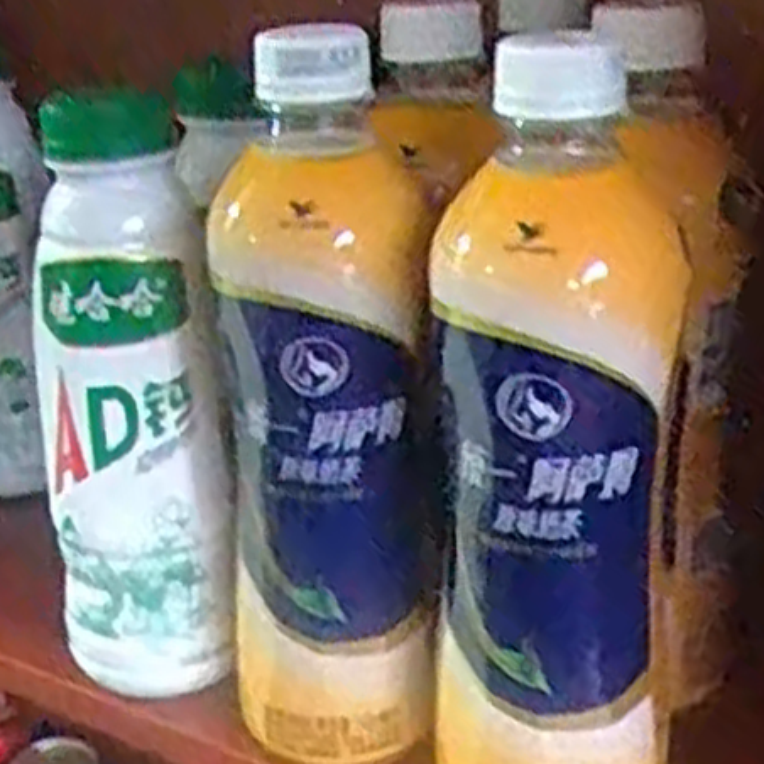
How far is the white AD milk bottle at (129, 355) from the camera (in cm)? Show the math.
Edges: (106, 88), (156, 698)
Actual span ~ 19.8 cm
Apparent span = sqrt((156 - 106)**2 + (698 - 88)**2) = 612 px
Focal length ~ 1300 px
Distance = focal length * actual span / apparent span = 1300 * 19.8 / 612 = 42.1 cm
